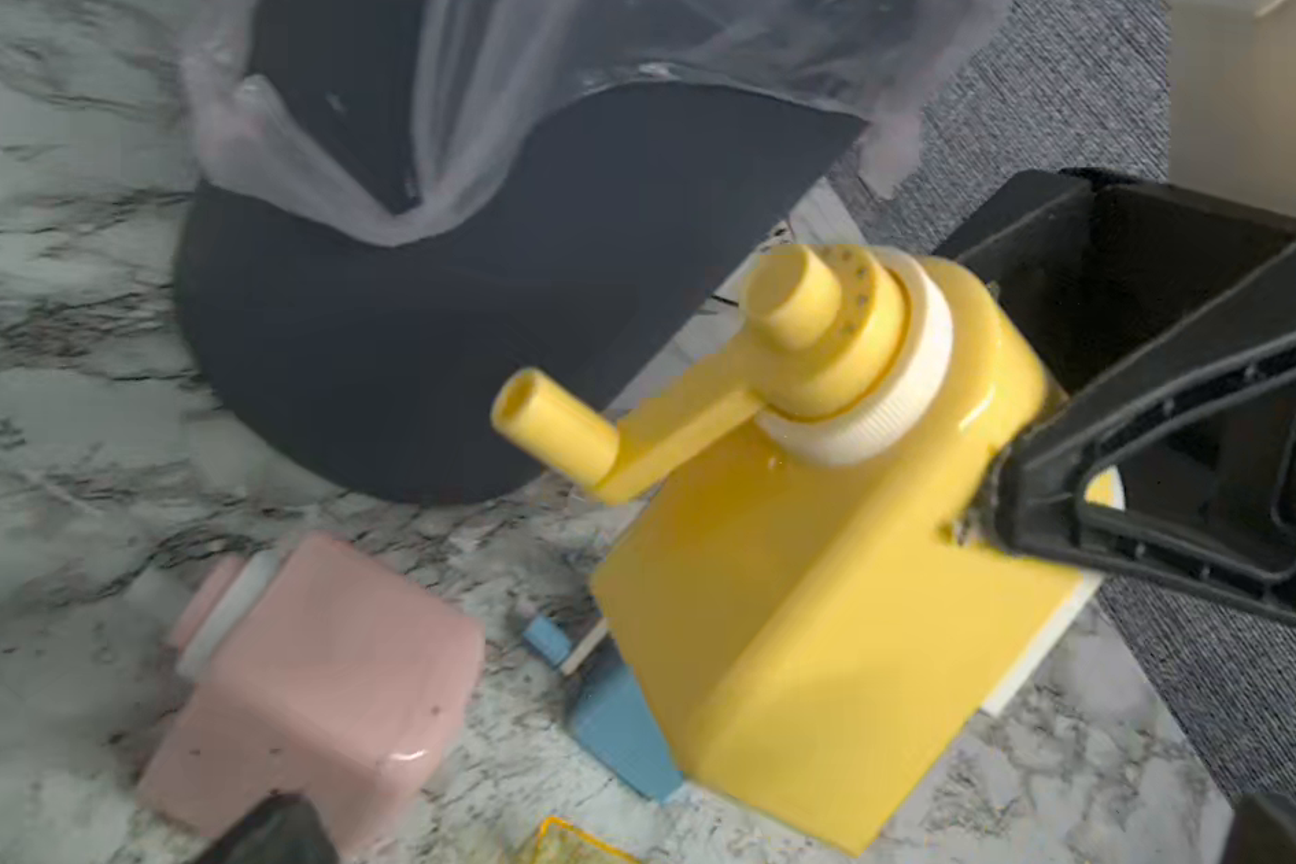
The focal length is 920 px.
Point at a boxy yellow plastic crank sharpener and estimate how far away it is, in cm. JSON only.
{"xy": [808, 617], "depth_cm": 14.1}
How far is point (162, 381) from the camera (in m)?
0.34
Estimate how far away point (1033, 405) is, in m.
0.14
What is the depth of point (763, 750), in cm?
14.8
